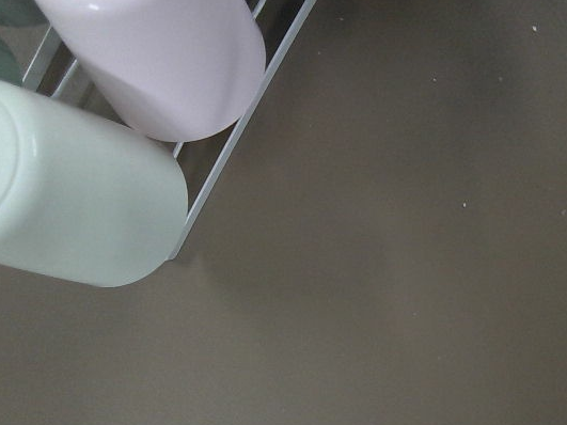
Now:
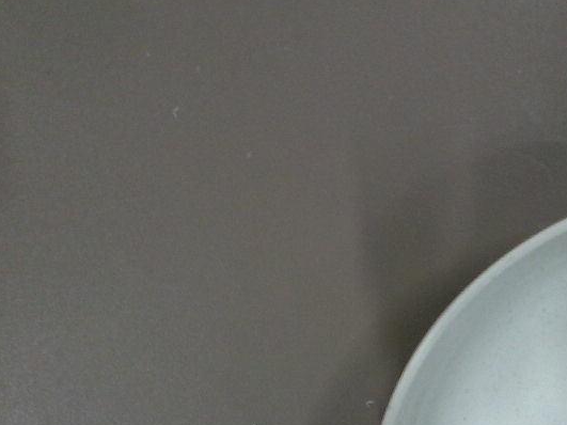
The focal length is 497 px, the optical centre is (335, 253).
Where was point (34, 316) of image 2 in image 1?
[503, 316]
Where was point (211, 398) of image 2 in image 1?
out of view
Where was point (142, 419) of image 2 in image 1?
[557, 366]
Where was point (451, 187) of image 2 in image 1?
out of view
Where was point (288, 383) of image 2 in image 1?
out of view
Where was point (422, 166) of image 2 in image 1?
out of view
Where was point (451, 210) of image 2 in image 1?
out of view
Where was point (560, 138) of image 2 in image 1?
out of view
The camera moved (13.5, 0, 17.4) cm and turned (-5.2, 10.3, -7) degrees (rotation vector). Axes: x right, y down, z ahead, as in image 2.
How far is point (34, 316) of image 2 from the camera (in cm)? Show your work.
In image 1: (503, 316)
Lens distortion: small
Without the rotation = (503, 316) rotated by (5.2, -10.3, 7) degrees = (402, 283)
Shift in x = 402 − 34 = 368 px
Pixels from centre = 402 − 335 = 67 px
Depth = (focal length × move right − pixels from centre × move ahead) ÷ shift = (497 × 13.5 − 67 × 17.4) ÷ 368 = (6709.5 − 1165.8) ÷ 368 = 5543.7 ÷ 368 = 15.1 cm
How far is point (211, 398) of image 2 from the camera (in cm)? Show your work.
In image 1: out of view, so can't triangulate
Depth by eye ≈ 16.2 cm
